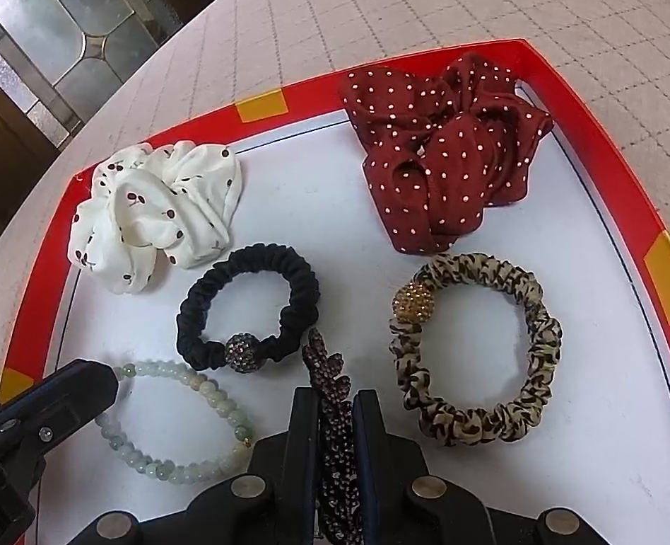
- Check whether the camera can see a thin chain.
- no
